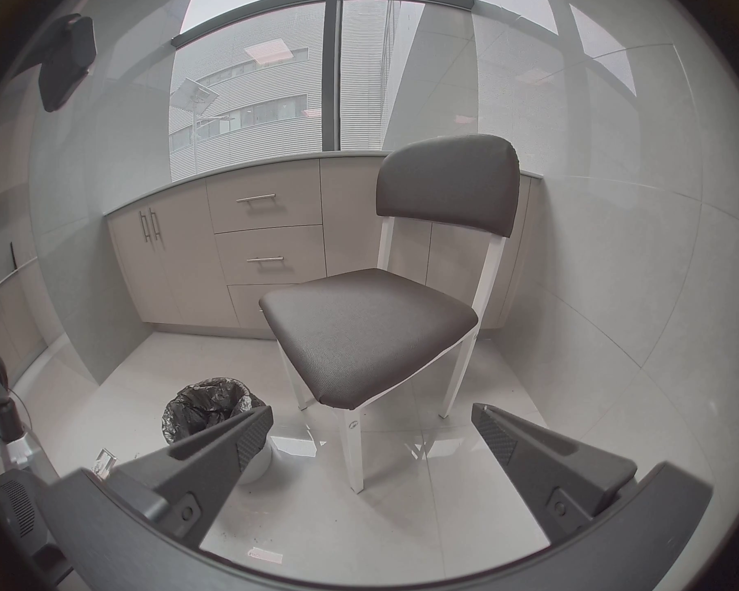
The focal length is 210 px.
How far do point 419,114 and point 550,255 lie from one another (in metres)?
0.94

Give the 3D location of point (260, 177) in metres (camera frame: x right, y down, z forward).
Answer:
(-0.370, -0.403, 0.615)

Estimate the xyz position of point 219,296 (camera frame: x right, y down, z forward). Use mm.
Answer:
(-674, 1, 830)

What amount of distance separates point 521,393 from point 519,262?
1.752ft

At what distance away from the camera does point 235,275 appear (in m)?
0.78

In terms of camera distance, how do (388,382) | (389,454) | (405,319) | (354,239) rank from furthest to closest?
(354,239) > (389,454) > (405,319) > (388,382)

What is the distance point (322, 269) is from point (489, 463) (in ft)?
2.83

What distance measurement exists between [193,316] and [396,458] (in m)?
1.11

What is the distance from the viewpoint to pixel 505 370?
816 millimetres

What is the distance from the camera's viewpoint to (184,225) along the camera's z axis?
0.67 metres

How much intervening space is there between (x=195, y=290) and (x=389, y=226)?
90.9 cm

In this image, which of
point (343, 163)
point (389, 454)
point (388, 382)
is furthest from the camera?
point (343, 163)

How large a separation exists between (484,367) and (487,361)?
5.2cm

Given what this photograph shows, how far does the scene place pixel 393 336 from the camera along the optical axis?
12.81 inches

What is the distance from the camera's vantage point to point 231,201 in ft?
2.12

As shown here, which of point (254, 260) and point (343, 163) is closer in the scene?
point (343, 163)

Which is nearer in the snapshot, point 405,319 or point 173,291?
point 405,319

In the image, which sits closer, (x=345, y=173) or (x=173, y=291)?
(x=345, y=173)

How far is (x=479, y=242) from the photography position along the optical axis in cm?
72.1

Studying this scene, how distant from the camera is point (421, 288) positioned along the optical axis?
51.4 cm

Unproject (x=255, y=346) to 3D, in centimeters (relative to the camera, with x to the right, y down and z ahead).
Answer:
(-56.7, 25.4, 95.8)

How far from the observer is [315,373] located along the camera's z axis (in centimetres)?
25.8

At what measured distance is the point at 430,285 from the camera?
806mm
